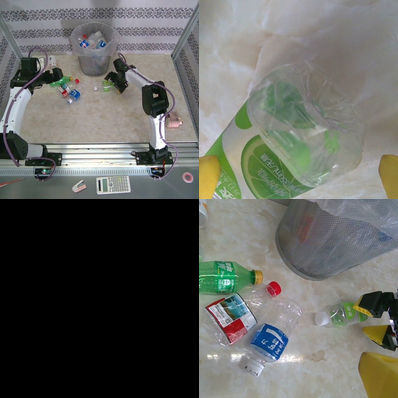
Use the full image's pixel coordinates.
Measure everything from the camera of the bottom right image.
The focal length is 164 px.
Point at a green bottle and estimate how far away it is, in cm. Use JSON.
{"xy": [213, 278], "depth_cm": 28.3}
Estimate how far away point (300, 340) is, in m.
0.39
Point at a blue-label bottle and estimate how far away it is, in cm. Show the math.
Pixel: (269, 342)
Edges: (258, 329), (286, 345)
Span in the image = sqrt((286 - 258)**2 + (345 - 329)**2) = 32 px
Physical span ~ 6.0 cm
Depth = focal length * physical span / span in the image = 164 * 6.0 / 32 = 30.8 cm
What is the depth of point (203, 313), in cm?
31.7
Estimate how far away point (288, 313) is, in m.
0.39
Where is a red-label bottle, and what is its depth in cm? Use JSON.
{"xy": [231, 317], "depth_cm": 30.6}
